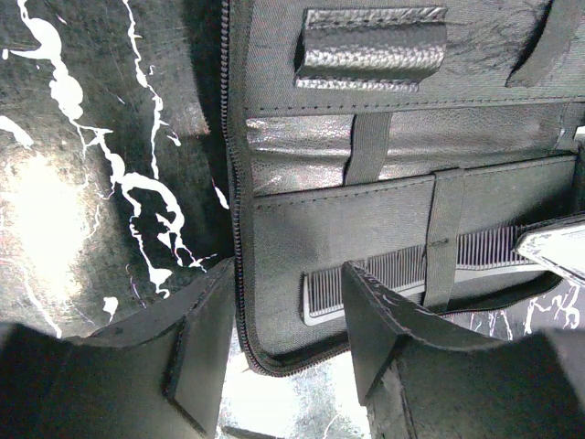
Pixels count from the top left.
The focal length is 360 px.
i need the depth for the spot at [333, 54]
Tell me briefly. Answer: It's about 11.8 cm away.
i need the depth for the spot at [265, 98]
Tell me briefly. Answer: It's about 12.2 cm away.
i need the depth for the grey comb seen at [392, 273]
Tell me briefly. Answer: It's about 18.0 cm away.
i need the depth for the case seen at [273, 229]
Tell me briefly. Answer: It's about 14.5 cm away.
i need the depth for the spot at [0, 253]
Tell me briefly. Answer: It's about 11.8 cm away.
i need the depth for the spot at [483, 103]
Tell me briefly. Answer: It's about 16.2 cm away.
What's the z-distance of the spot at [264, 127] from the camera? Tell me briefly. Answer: Its depth is about 12.9 cm.
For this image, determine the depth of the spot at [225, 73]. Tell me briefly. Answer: The spot at [225, 73] sits about 11.0 cm away.
